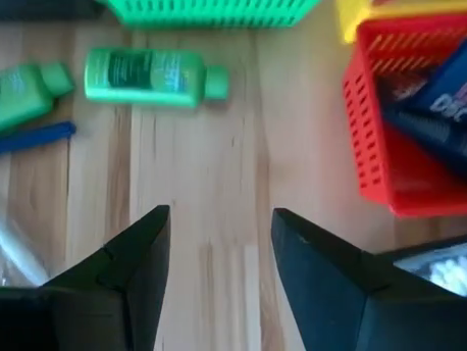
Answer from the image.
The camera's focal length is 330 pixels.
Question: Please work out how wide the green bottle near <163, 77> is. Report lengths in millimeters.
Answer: ~36 mm

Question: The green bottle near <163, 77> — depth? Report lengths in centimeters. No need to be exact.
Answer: ~22 cm

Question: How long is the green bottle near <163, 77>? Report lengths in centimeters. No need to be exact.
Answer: ~10 cm

